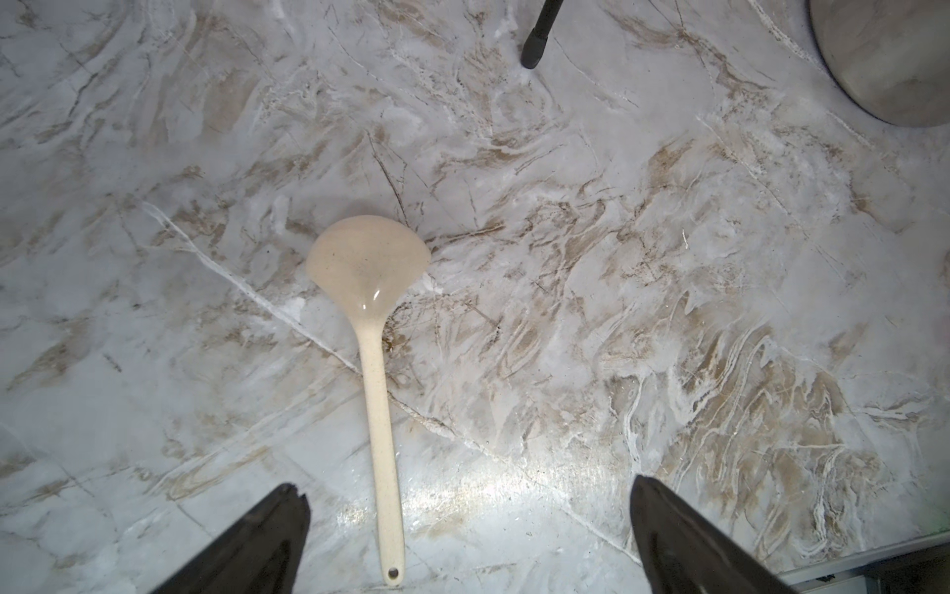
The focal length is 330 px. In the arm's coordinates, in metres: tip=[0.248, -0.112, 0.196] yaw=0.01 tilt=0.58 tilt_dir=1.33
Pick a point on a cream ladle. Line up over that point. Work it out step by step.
Cream ladle: pixel (378, 391)
Spot straight below the gripper: (433, 396)
Gap right in the image ≈ -0.041 m
Gap up in the image ≈ 0.009 m
Image right, in the arm's axes = (cos(yaw), sin(yaw)) = (cos(0.01), sin(0.01)) = (1.000, 0.010)
Image up, in the arm's axes = (-sin(yaw), cos(yaw)) = (-0.010, 1.000)
Move = gap right × image right + gap up × image up = -0.041 × (1.000, 0.010) + 0.009 × (-0.010, 1.000) = (-0.041, 0.009) m
Goal = tip + move = (0.248, -0.112) + (-0.041, 0.009) = (0.207, -0.103) m
Length of the move = √((-0.041)² + 0.009²) = 0.042 m
Lined up before moving (within 0.02 m)? 0.042 ≥ 0.02, so no
